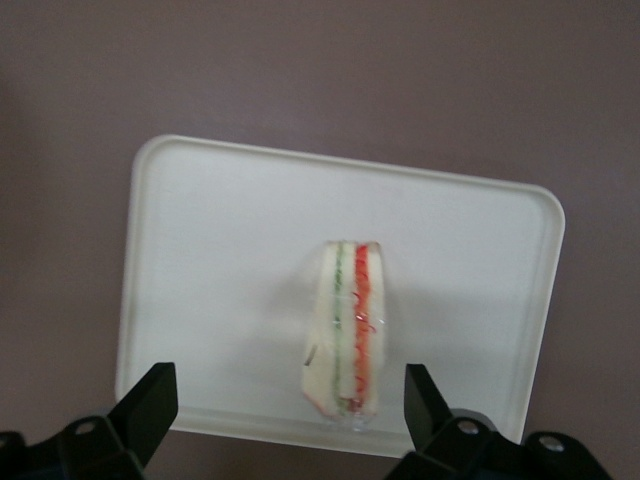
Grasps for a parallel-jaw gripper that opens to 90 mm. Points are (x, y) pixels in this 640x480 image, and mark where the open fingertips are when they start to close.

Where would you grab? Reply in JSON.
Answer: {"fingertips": [[302, 323], [392, 334]]}

